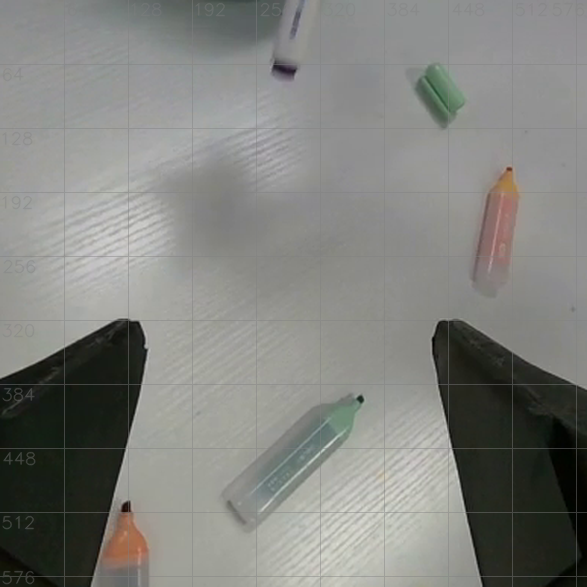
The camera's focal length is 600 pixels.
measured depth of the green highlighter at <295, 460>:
35.5 cm.
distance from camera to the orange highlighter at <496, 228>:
44.9 cm.
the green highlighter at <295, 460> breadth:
2.8 cm.
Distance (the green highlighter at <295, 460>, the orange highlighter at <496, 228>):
22.9 cm.
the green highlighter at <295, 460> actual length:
10.2 cm.
